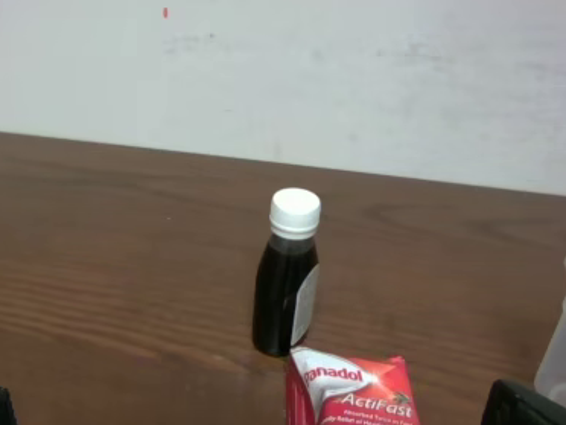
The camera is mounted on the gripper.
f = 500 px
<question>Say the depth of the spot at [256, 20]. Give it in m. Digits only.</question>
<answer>0.554</answer>
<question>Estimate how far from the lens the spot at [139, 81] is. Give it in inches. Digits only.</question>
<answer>23.7</answer>
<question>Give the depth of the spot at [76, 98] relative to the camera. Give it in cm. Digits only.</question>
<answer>62.1</answer>
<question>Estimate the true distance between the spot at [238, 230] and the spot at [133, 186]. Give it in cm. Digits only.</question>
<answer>14.6</answer>
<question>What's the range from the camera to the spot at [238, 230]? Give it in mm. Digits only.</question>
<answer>478</answer>
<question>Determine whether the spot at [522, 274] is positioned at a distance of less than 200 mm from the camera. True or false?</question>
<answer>False.</answer>
